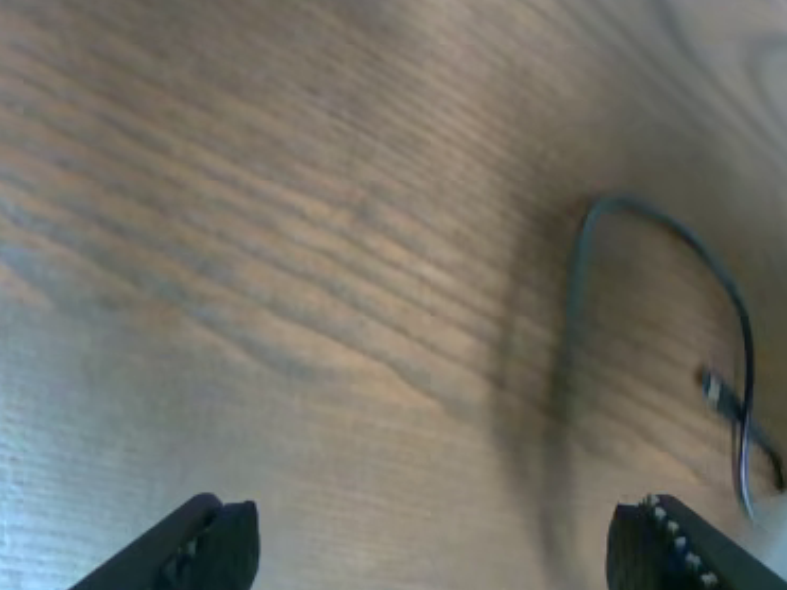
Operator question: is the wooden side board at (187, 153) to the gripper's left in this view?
yep
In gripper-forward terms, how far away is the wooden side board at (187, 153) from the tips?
17.5 cm
